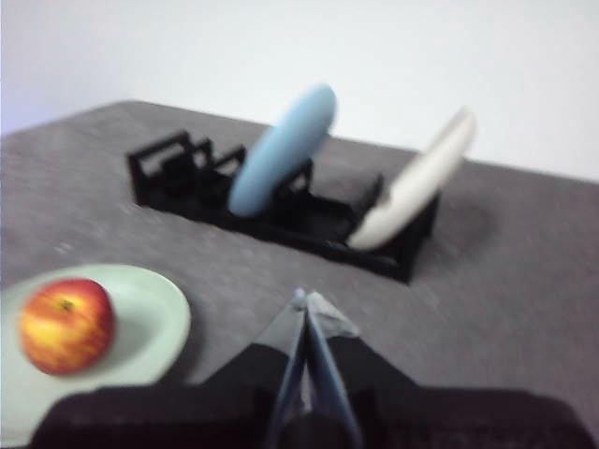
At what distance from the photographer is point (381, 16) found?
0.718 meters

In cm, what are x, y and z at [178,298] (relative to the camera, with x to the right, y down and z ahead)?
(-12.6, 7.4, 41.3)

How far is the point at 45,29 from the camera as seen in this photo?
1037 millimetres

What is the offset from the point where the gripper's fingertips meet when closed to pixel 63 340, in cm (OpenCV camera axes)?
(-18.5, 6.3, 18.9)

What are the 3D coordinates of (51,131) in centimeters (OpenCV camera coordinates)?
(-51.4, -18.5, 85.5)

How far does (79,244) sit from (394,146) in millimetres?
564

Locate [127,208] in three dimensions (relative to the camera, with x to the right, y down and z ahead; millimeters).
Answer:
(-253, -21, 598)

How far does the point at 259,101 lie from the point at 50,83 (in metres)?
0.625

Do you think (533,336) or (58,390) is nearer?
(58,390)

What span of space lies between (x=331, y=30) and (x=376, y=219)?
488 mm

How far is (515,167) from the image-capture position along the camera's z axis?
2.395 feet

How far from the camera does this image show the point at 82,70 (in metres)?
1.053

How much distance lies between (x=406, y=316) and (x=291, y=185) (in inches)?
9.68

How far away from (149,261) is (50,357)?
0.182 meters

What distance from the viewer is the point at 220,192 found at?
0.588 meters

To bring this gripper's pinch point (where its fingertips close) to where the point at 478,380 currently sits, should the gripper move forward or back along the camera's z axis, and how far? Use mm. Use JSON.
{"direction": "forward", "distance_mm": 222}

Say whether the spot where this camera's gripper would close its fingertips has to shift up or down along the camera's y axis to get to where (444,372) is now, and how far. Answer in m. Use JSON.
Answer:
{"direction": "down", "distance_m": 0.102}

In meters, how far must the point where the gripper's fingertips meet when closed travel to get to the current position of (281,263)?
0.362

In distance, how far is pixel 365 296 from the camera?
44.5 cm

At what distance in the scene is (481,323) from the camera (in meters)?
0.412

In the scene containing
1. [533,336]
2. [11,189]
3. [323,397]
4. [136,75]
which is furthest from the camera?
[136,75]

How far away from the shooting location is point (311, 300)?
0.404 feet

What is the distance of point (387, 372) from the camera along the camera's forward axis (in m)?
0.086

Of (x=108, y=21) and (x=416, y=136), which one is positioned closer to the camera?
(x=416, y=136)

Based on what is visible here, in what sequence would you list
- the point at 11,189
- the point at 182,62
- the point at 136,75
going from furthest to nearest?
the point at 136,75 → the point at 182,62 → the point at 11,189
